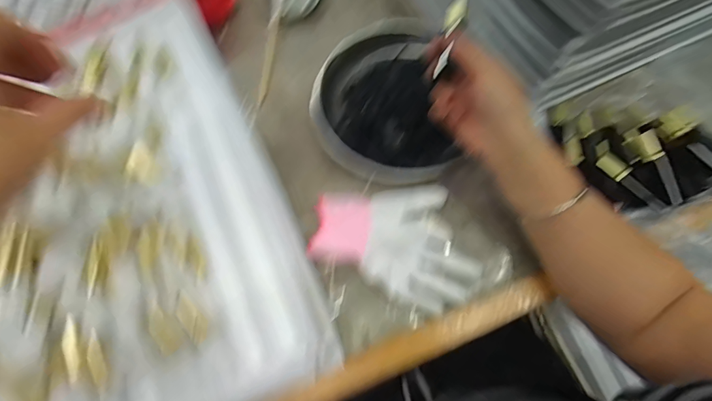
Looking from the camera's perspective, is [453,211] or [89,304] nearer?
[89,304]

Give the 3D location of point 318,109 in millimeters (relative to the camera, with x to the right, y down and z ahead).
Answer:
(-43, -105, 459)

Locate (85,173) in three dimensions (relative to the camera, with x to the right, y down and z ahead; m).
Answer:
(-0.239, -0.024, 0.353)

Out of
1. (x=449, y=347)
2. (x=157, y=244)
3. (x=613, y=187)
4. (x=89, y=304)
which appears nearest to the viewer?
(x=89, y=304)

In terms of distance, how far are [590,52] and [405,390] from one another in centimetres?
39.1

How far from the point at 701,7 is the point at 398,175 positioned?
353 millimetres

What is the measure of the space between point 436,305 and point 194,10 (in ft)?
1.35

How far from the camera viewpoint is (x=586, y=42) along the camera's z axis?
0.35 meters

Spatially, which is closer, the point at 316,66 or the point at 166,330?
the point at 166,330

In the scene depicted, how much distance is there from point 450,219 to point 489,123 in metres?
0.12

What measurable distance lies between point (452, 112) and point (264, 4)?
1.080ft

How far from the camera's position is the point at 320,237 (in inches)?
16.74

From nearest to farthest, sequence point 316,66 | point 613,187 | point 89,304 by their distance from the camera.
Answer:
1. point 89,304
2. point 613,187
3. point 316,66

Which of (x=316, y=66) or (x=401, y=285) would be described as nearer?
(x=401, y=285)

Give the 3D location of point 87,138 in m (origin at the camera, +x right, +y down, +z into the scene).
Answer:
(-0.246, -0.057, 0.366)

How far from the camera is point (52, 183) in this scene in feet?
1.10

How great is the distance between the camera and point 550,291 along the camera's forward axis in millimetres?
380

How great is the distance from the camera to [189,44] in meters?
0.43

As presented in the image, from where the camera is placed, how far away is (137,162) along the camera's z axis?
374 millimetres

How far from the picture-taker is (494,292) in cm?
39.9

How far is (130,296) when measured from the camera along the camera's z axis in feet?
1.05

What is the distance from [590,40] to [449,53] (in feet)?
0.40

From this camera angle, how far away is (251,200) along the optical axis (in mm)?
365
